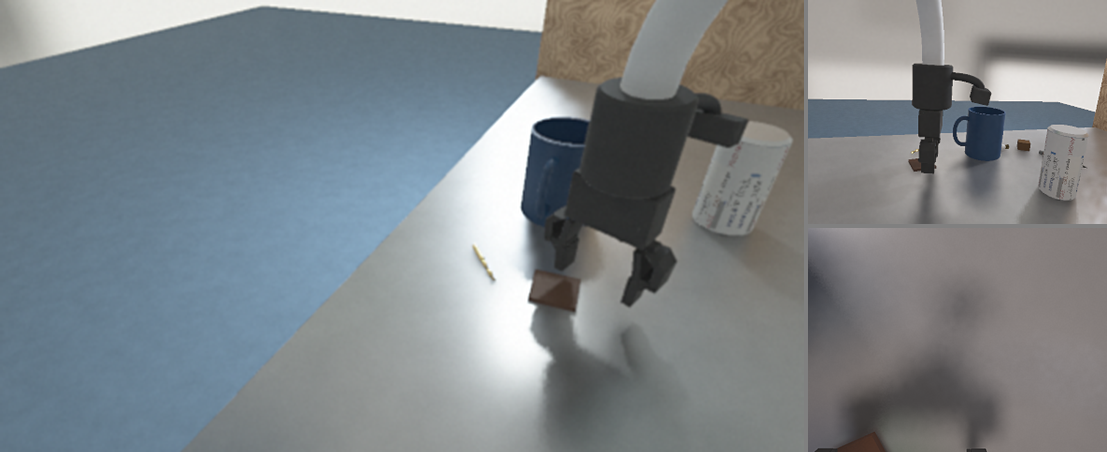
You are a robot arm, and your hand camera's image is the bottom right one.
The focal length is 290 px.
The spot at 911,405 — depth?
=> 160 mm
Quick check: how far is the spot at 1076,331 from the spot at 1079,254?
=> 39 mm
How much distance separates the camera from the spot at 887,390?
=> 160 mm
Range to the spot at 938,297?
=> 153 mm
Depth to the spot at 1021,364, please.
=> 157 mm
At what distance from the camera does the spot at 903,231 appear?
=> 150 mm
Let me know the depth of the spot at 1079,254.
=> 150 mm
